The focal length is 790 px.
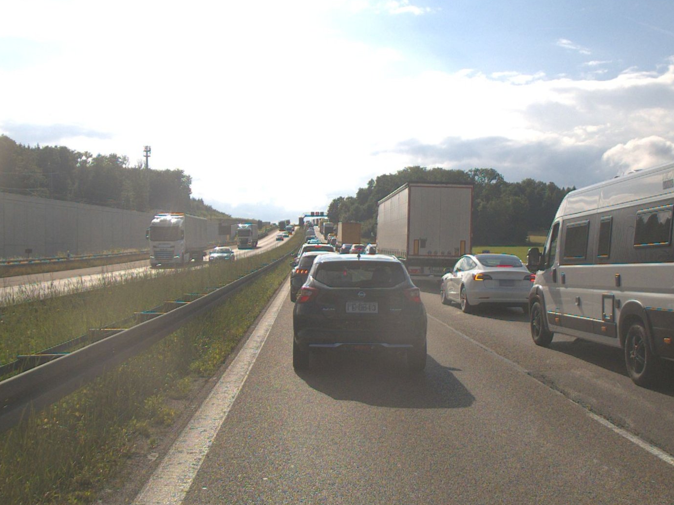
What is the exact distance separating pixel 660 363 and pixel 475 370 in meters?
2.25

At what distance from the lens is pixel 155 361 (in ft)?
29.3

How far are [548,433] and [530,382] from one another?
2710 mm

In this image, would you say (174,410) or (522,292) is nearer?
(174,410)

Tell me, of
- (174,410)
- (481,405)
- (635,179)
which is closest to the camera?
(174,410)

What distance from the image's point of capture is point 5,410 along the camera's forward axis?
4.66 meters

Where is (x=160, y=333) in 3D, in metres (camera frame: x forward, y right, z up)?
(9.20, -2.06, -0.90)

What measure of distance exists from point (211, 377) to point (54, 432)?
14.6 ft

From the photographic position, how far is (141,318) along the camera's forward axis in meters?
9.81

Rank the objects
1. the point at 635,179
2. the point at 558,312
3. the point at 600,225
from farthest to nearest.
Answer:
1. the point at 558,312
2. the point at 600,225
3. the point at 635,179

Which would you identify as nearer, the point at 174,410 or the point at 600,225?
the point at 174,410

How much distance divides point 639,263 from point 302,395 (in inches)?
168

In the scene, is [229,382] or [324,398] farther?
[229,382]

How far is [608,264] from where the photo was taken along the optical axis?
10246mm

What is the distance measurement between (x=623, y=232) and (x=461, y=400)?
3367mm

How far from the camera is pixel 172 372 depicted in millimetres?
9162

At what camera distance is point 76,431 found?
5.44 metres

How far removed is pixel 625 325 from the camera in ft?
31.8

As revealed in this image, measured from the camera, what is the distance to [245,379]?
942 centimetres

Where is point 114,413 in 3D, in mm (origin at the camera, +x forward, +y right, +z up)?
(7116, -2019, -1392)

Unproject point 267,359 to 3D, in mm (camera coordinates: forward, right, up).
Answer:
(11061, -986, -1433)

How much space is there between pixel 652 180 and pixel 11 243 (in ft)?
207

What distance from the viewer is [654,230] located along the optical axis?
903cm
